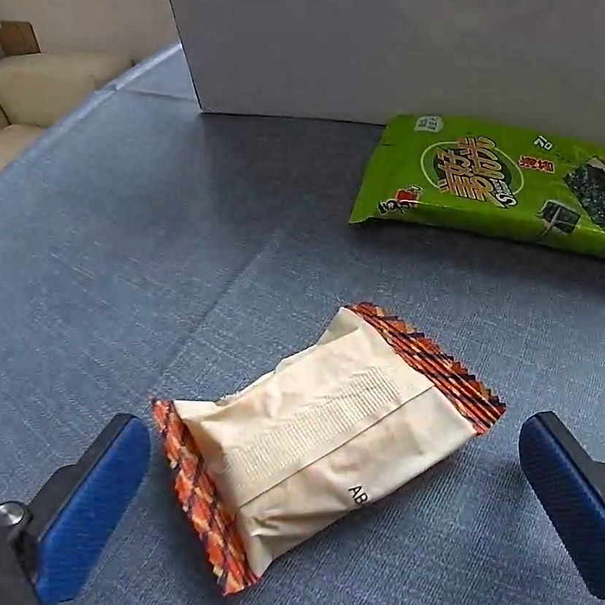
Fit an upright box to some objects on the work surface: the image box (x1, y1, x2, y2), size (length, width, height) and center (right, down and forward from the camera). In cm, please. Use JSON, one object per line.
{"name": "beige snack packet", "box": [153, 304, 504, 595], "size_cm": [8.5, 5.5, 2.1], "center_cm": [0.4, 3.3, 11.7]}

